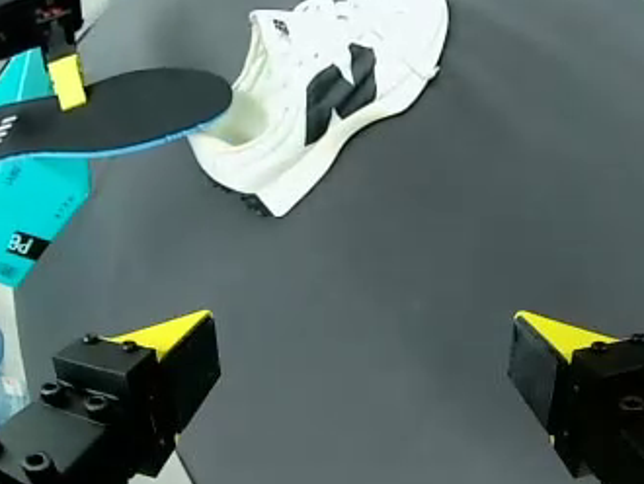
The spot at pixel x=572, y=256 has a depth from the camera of 26.7cm.
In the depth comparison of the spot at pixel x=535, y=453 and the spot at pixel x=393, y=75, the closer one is the spot at pixel x=535, y=453.
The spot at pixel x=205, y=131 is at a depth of 33.3cm.
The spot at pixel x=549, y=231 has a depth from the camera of 27.9cm.
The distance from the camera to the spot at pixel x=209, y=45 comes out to 54.3cm.
